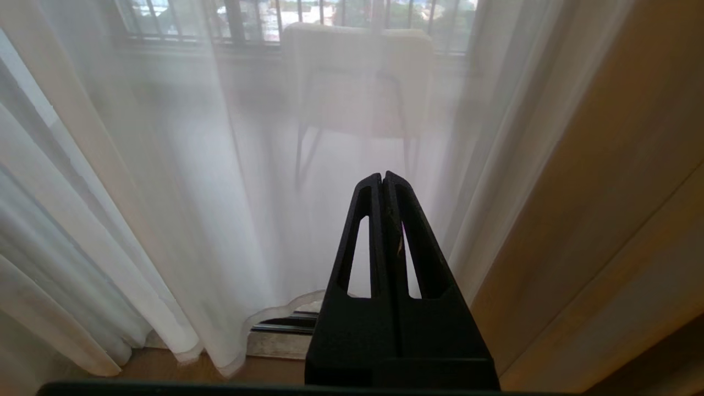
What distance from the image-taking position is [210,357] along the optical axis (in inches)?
38.92

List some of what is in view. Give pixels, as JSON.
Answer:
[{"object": "chair", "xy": [357, 82]}]
